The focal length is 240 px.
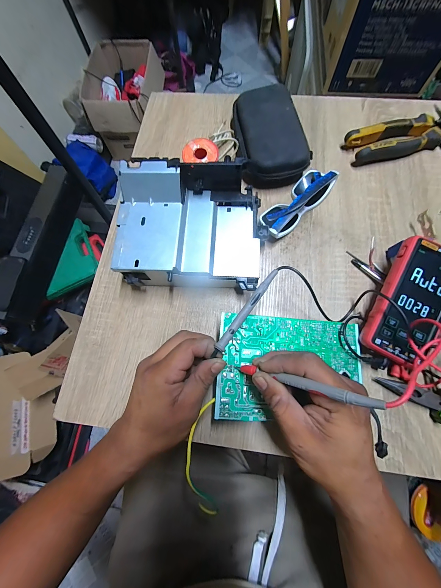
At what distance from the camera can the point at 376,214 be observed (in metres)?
0.366

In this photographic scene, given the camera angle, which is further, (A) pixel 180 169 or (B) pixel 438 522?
(B) pixel 438 522

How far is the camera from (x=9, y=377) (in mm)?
724

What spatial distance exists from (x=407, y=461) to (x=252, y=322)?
9.23 inches

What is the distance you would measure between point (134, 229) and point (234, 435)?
0.282 meters

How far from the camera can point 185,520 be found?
343mm

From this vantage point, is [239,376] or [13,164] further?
[13,164]

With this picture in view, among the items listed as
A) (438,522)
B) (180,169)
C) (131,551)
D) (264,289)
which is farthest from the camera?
(438,522)

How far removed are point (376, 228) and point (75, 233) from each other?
3.075 ft

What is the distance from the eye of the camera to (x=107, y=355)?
1.037 ft

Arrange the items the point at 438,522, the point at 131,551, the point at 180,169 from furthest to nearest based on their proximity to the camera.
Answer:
the point at 438,522 → the point at 131,551 → the point at 180,169

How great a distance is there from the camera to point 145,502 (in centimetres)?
36.6

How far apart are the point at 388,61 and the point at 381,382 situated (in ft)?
2.603

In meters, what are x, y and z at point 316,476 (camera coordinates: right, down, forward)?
(0.082, 0.155, 0.201)

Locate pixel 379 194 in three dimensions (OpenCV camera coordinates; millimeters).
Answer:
(253, -158, 376)

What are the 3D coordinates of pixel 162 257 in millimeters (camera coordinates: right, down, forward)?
(-71, -45, 292)

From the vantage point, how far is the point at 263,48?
1538 mm

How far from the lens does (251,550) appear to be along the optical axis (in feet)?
1.133

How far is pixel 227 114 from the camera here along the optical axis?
17.29 inches

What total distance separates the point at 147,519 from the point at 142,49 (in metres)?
1.804

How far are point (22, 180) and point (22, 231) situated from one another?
0.979 feet

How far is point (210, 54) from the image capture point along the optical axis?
56.18 inches

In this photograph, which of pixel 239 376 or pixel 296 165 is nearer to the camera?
pixel 239 376
